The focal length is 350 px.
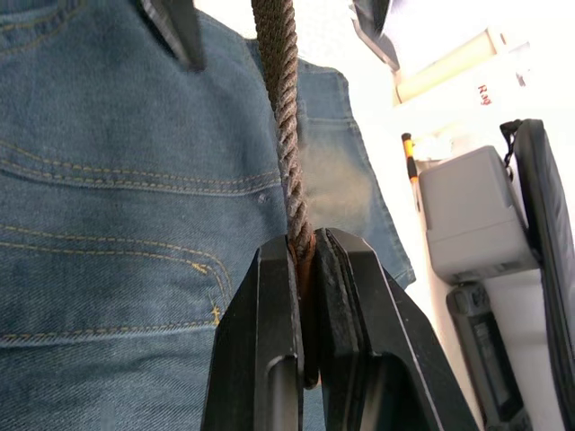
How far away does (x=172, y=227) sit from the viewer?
0.635ft

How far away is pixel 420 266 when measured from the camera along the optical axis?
0.514 m

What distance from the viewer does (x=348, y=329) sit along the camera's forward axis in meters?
0.061

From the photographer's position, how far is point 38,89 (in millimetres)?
162

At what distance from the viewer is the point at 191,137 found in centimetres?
21.8

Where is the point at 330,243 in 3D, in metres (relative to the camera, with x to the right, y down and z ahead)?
(0.010, 0.007, 0.083)

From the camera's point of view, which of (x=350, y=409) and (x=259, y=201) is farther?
(x=259, y=201)

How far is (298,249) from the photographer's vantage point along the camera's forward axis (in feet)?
0.270

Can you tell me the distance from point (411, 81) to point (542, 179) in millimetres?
323

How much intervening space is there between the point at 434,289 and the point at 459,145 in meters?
0.308

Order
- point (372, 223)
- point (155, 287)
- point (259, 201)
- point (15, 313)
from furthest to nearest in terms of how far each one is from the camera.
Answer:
point (372, 223), point (259, 201), point (155, 287), point (15, 313)

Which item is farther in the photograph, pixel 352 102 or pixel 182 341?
pixel 352 102

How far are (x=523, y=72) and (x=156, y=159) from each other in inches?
22.04

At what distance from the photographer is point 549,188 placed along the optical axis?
0.471 m

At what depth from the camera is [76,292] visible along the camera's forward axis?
0.476 ft

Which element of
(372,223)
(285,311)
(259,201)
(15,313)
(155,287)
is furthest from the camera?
(372,223)

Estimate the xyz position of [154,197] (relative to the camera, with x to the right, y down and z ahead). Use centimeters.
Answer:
(-7.0, -0.8, 19.0)

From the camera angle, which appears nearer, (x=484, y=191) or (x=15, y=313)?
(x=15, y=313)

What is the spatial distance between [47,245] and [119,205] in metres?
0.037

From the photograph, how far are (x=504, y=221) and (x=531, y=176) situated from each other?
0.072 m

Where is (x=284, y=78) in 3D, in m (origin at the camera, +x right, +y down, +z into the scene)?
(-0.001, -0.040, 0.106)

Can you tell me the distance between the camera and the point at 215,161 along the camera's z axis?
0.228m
